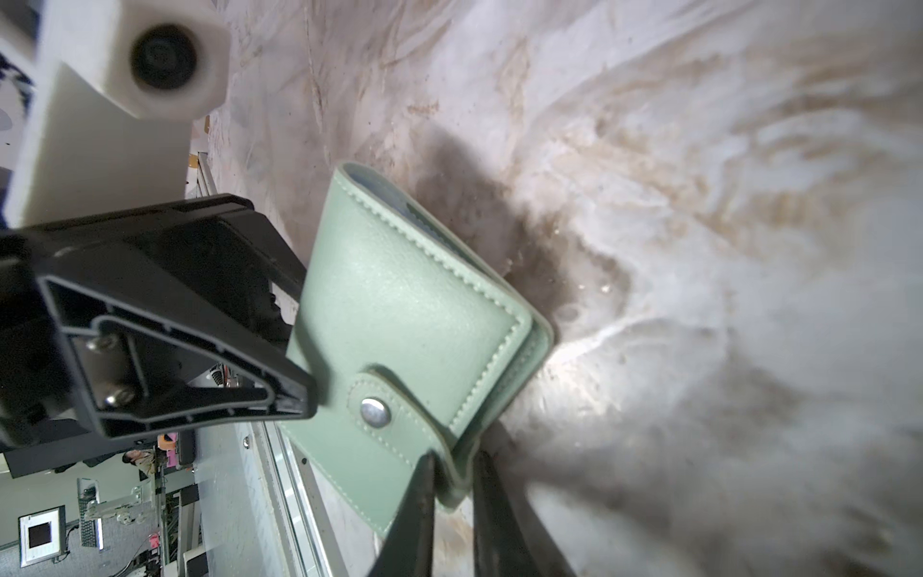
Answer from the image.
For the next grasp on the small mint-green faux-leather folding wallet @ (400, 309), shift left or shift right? Left
